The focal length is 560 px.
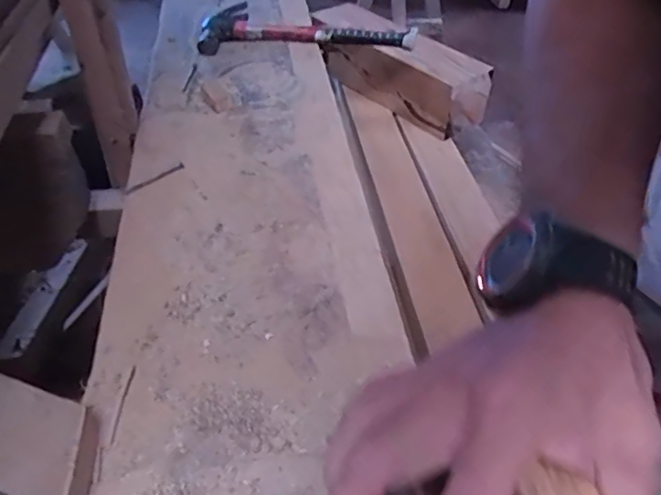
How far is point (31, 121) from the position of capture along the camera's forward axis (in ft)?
1.67

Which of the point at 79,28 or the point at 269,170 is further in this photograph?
the point at 79,28

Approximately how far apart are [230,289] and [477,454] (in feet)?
1.04

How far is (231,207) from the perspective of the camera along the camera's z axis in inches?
22.82

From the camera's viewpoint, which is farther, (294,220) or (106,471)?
(294,220)

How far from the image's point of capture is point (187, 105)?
28.25 inches

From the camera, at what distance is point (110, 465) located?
385mm

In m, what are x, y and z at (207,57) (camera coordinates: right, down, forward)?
(-0.178, -0.274, 0.792)

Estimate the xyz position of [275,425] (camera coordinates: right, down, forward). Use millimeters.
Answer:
(-40, 130, 408)

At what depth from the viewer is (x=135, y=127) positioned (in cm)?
66.2

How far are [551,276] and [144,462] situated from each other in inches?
11.57

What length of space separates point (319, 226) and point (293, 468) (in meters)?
0.24

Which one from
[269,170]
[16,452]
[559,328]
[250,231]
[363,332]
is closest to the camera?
[559,328]

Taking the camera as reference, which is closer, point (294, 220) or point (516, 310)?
point (516, 310)

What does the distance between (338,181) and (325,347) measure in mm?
220

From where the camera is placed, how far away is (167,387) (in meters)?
0.43

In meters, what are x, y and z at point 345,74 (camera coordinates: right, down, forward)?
(0.027, -0.320, 1.022)

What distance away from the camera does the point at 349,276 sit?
511mm

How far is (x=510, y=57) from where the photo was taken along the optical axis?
2250 millimetres

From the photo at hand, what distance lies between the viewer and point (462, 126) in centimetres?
93.9

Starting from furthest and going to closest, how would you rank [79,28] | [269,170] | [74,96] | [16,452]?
[74,96]
[79,28]
[269,170]
[16,452]

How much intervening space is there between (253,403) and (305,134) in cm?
36.4

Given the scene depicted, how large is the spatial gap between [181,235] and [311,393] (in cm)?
21.7
